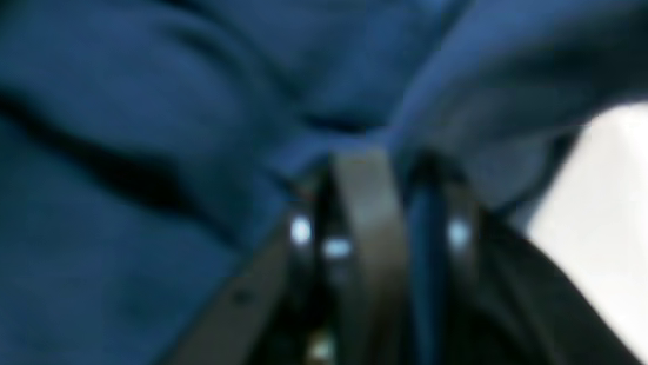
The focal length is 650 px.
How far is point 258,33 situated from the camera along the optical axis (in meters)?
0.169

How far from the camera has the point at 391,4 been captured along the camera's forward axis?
0.171m

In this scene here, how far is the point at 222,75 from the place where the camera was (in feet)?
0.550

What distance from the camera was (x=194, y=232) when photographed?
16.8 centimetres

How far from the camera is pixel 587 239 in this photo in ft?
0.619

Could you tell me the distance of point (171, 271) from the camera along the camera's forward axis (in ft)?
0.545
